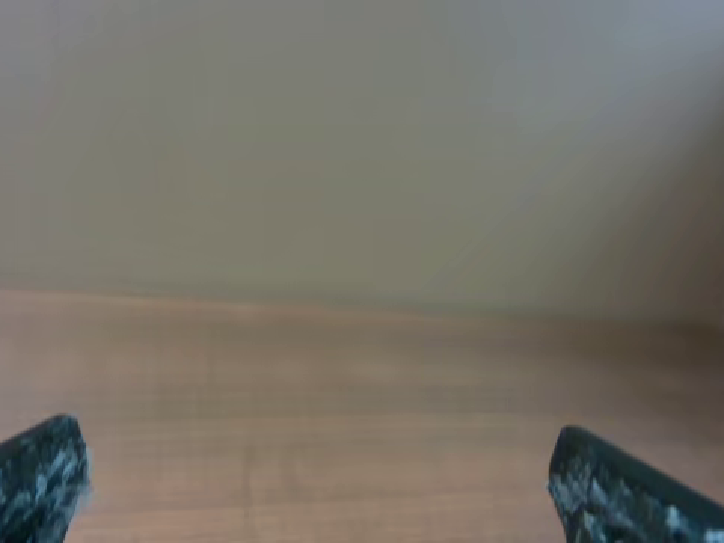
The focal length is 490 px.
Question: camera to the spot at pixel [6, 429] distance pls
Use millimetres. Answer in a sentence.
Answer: The spot at pixel [6, 429] has a depth from the camera of 349 mm.

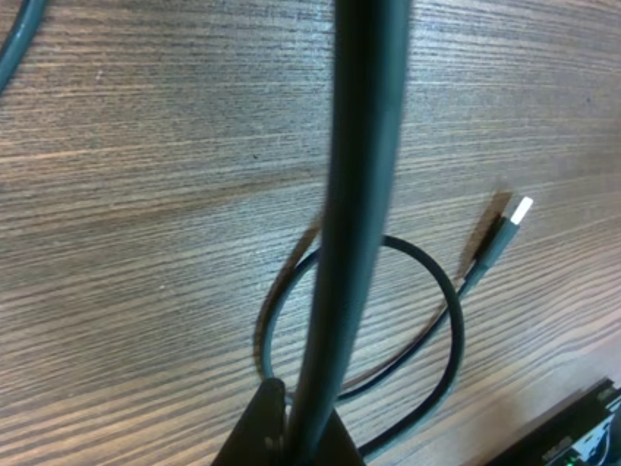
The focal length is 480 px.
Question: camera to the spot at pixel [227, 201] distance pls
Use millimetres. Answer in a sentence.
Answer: The spot at pixel [227, 201] has a depth from the camera of 141 mm.

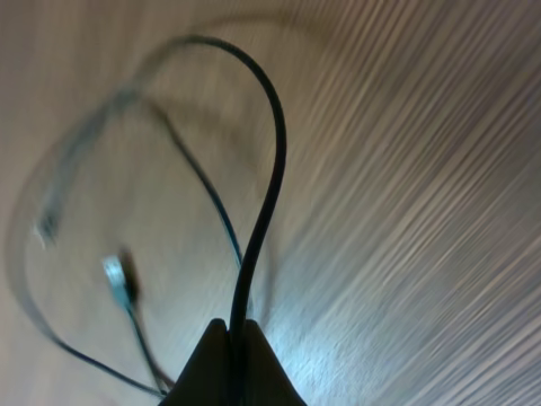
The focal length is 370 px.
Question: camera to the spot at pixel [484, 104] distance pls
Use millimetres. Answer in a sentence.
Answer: The spot at pixel [484, 104] has a depth from the camera of 128 mm.

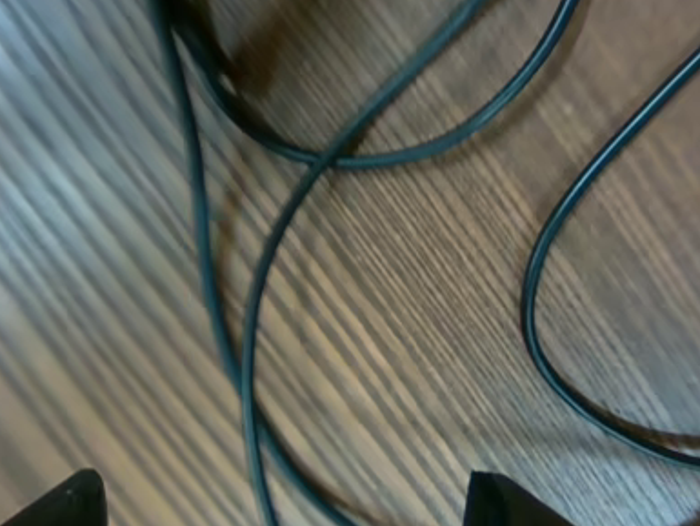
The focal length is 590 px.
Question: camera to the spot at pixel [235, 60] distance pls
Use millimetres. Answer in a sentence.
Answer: The spot at pixel [235, 60] has a depth from the camera of 151 mm.

